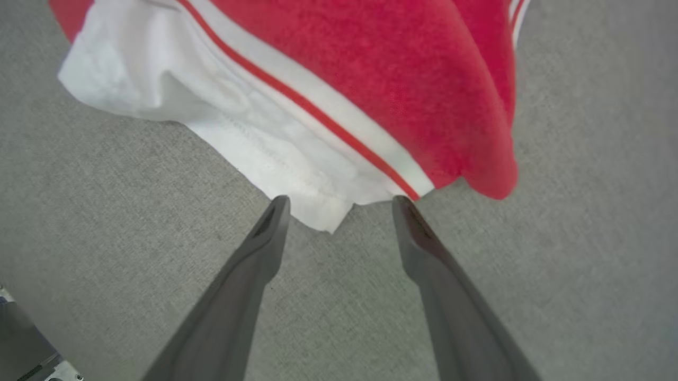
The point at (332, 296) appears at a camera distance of thirteen centimetres.
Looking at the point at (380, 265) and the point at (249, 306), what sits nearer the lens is the point at (249, 306).
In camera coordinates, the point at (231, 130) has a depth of twelve centimetres.
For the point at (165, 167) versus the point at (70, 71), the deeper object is the point at (165, 167).
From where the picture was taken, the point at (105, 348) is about thirteen centimetres away.
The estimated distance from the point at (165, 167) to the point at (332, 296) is ten centimetres.
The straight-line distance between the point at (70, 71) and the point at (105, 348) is fourteen centimetres.
